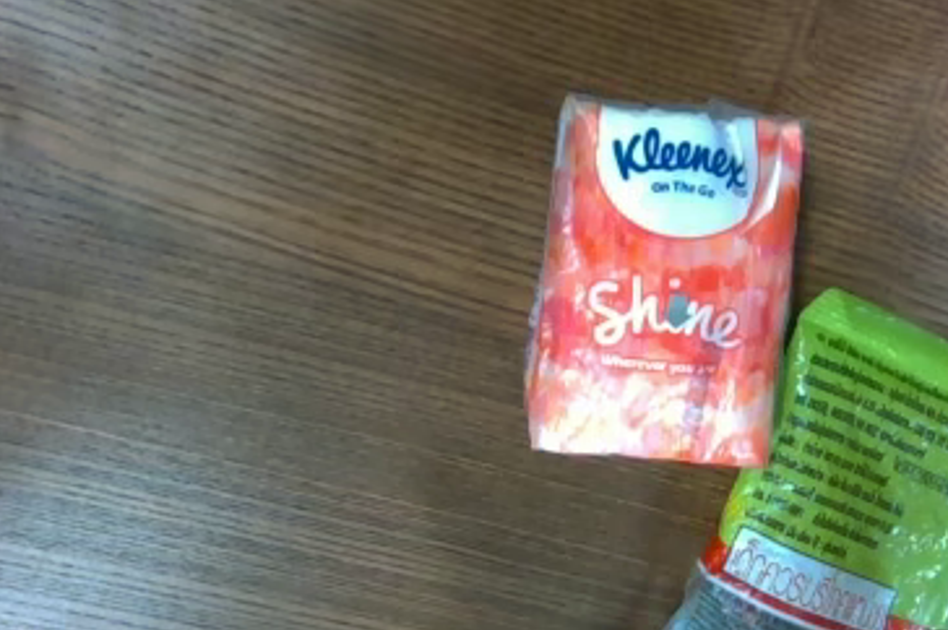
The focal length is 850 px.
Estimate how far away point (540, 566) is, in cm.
22.4
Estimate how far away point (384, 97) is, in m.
0.196
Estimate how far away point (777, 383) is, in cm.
18.3
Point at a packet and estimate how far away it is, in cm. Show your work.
Pixel: (675, 180)
Edge pixels: (645, 457), (680, 107)
Span in pixels = sqrt((680 - 645)^2 + (457 - 107)^2) = 352 px
Actual span ≈ 7.3 cm
Distance = focal length * actual span / span in pixels = 850 * 7.3 / 352 = 17.6 cm
